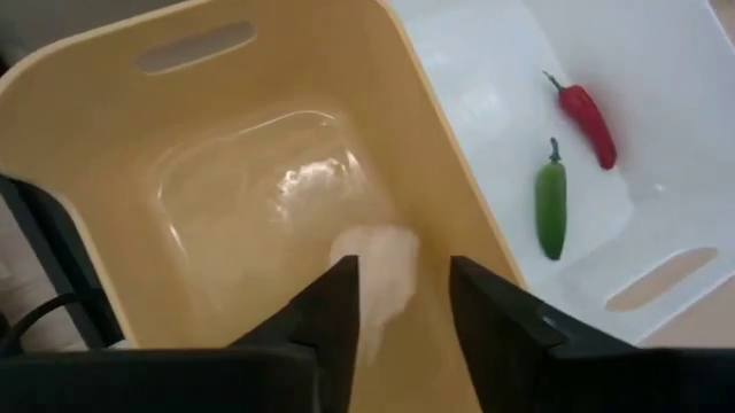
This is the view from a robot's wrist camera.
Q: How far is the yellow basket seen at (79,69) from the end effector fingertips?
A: 0.130 metres
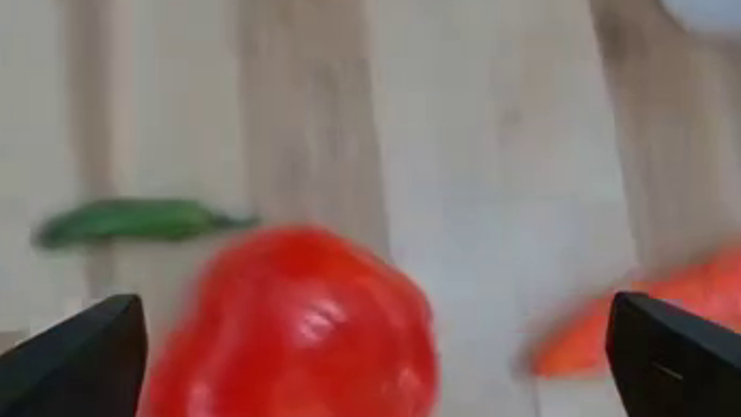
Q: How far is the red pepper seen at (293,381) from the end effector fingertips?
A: 0.061 metres
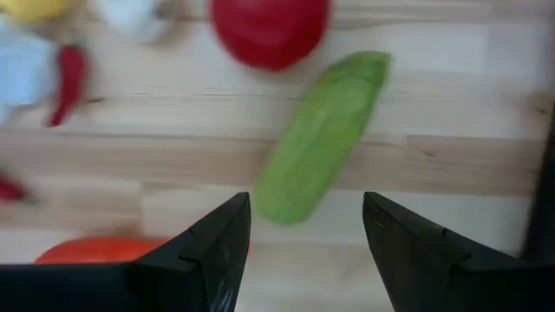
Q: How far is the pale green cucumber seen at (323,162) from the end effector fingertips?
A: 0.058 metres
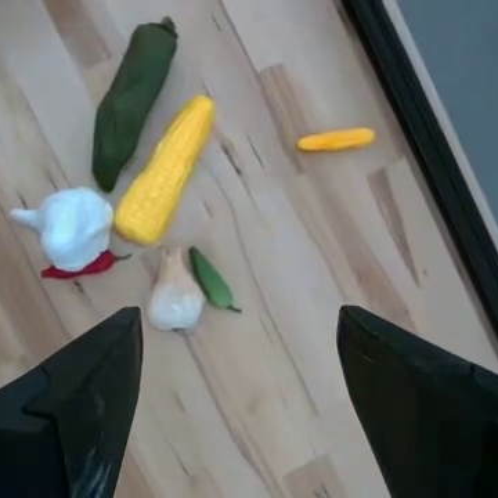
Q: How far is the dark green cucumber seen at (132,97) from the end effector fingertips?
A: 0.259 metres
